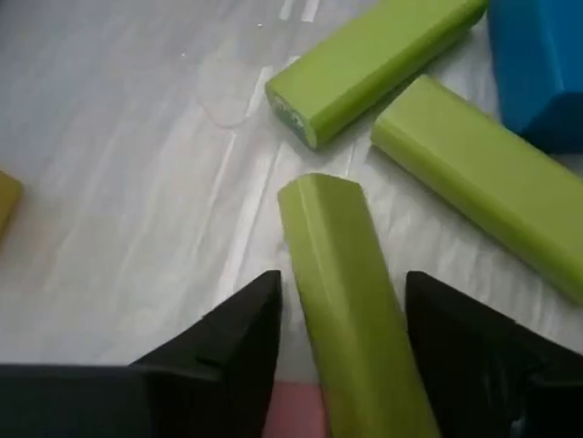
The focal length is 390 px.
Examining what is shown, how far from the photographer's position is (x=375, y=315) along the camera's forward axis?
91 mm

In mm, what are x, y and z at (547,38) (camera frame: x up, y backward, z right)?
(45, -98, 64)

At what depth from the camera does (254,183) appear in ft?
0.40

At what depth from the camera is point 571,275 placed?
3.70 inches

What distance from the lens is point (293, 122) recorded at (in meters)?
0.12

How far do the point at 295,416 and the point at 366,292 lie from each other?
33 mm

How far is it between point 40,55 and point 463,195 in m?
0.15

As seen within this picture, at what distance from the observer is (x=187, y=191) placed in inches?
4.84

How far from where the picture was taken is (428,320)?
0.09 metres

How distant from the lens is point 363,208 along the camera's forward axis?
0.11 meters

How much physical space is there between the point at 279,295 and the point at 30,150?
0.10 meters

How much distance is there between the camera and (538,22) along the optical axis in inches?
3.98

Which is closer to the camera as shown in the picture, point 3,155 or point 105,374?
point 105,374

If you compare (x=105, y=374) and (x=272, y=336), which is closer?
(x=105, y=374)

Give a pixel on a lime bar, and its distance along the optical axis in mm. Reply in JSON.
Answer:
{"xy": [346, 305], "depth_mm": 88}

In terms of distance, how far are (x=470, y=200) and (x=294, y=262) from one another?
4.9cm

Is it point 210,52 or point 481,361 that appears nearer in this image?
point 481,361

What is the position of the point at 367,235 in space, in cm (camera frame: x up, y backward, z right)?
(-0.4, -10.3, 2.0)
